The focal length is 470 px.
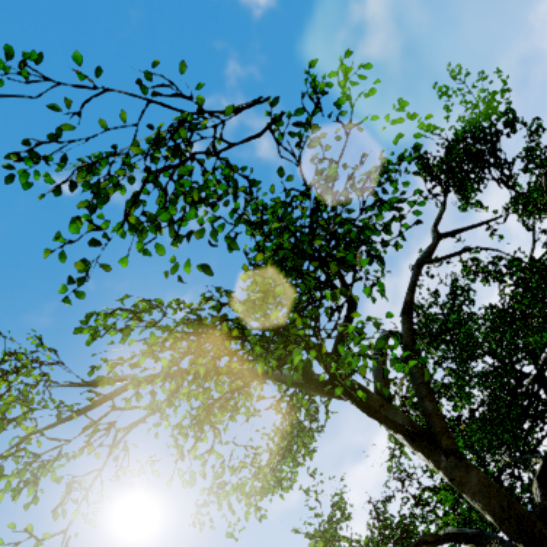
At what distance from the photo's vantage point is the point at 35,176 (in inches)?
182

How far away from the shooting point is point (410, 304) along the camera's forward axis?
25.7 feet

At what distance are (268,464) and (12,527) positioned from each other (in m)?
4.87

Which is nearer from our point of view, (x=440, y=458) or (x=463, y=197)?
(x=440, y=458)

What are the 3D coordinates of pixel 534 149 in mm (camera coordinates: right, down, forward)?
(5524, -2646, 9369)

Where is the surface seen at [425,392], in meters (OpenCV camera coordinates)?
(2.12, 1.62, 6.49)

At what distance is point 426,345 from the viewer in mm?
14856

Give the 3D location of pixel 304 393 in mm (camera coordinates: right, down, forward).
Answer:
(726, 2607, 10509)

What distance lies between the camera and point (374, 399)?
7.25 metres

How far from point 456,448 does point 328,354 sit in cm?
220

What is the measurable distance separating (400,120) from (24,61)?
424 centimetres

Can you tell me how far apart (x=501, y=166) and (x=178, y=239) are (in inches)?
384

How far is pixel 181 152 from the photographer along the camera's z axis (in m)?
4.54

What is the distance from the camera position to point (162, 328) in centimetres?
447

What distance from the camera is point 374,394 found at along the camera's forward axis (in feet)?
24.0

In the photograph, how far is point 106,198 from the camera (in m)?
4.04

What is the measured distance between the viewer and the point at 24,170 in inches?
167

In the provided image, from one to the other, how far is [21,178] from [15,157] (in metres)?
0.27

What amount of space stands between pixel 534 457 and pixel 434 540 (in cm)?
180
